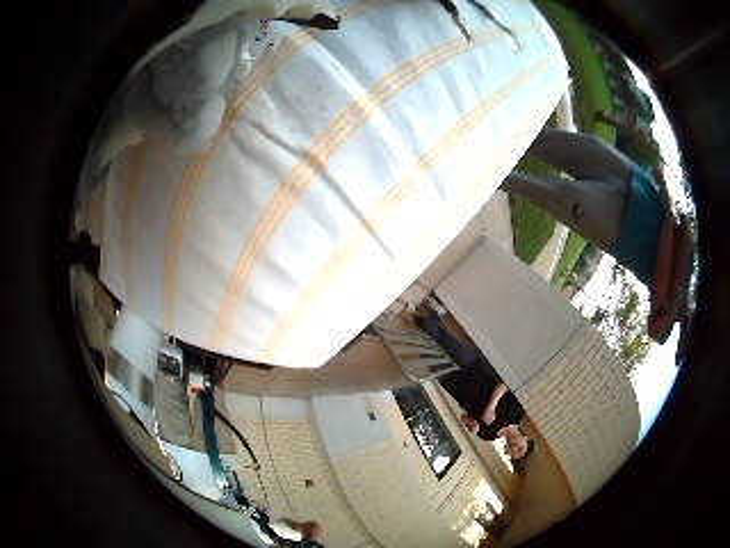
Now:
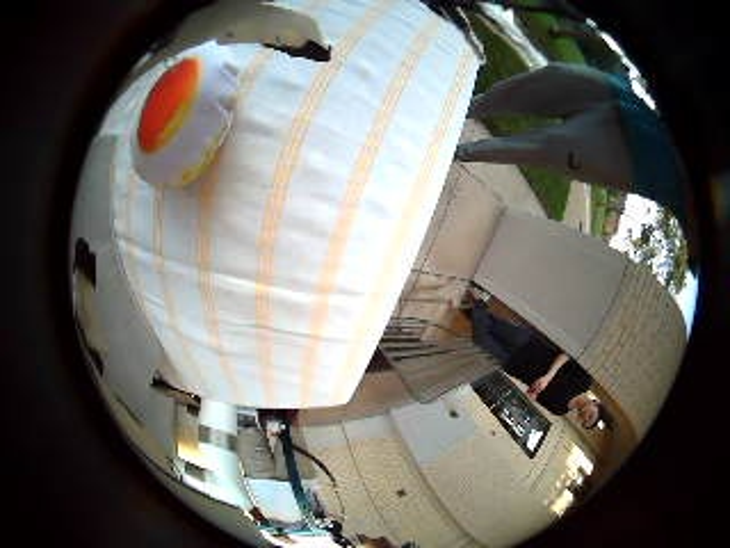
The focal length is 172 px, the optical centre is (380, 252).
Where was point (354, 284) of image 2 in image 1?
[450, 184]
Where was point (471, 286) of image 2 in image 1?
[430, 296]
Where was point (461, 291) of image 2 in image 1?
[419, 298]
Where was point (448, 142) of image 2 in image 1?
[536, 129]
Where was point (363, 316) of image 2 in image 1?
[430, 233]
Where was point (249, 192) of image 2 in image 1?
[431, 29]
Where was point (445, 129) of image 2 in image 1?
[537, 120]
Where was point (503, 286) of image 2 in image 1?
[460, 305]
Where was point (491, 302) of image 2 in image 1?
[445, 317]
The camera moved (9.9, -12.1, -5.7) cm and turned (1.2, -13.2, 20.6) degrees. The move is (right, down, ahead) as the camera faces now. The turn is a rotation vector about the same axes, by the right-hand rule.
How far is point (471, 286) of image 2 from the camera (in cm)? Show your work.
In image 1: (430, 296)
Lens distortion: too large to triangulate
Estimated depth ~ 153.6 cm
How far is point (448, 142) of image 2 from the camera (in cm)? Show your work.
In image 1: (536, 129)
Lens distortion: too large to triangulate
Estimated depth ~ 16.7 cm
